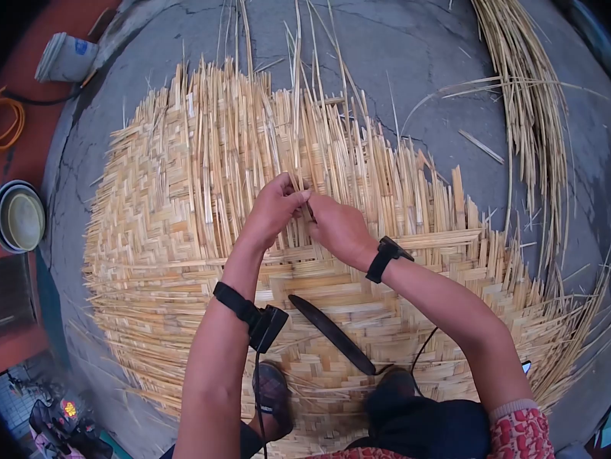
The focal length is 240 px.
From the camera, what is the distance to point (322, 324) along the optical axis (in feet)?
1.455

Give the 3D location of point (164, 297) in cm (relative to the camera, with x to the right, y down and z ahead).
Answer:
(-40.2, 18.5, 55.7)

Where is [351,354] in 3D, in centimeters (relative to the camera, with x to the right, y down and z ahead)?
(9.7, 26.4, 43.9)

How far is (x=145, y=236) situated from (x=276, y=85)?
528mm

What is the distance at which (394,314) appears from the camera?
0.425 metres

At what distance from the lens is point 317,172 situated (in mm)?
447

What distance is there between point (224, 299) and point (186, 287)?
32.0 cm

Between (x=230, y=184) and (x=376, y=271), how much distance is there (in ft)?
1.114

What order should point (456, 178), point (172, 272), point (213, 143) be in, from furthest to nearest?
point (172, 272) > point (213, 143) > point (456, 178)

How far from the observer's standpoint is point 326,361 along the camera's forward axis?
18.37 inches

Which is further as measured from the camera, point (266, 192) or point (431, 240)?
point (431, 240)

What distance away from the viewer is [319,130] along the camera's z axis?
0.432 metres

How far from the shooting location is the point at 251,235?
0.990 ft

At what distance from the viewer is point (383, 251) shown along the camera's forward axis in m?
0.326

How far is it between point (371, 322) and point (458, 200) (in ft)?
0.967

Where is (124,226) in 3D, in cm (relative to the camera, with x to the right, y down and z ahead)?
(-57.7, -1.8, 58.6)

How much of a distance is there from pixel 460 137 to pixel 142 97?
93.1 centimetres

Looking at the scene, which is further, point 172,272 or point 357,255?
point 172,272

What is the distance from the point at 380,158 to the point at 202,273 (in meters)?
0.450

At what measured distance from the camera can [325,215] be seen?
0.360 meters

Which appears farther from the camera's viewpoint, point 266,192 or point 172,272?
point 172,272

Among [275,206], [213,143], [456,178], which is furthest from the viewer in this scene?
[213,143]

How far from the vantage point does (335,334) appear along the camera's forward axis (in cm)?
44.1
